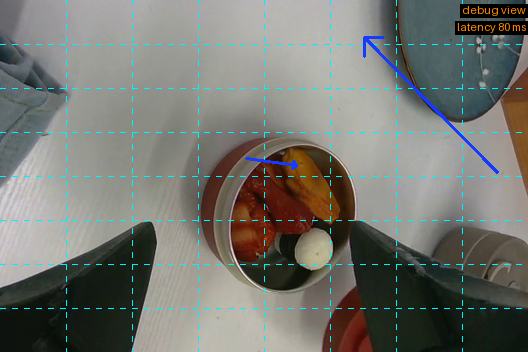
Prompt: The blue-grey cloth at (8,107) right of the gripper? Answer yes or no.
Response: No.

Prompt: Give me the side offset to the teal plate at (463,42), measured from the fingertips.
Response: Right: 233 mm.

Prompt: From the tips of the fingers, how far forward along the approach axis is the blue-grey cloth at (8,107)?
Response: 58 mm.

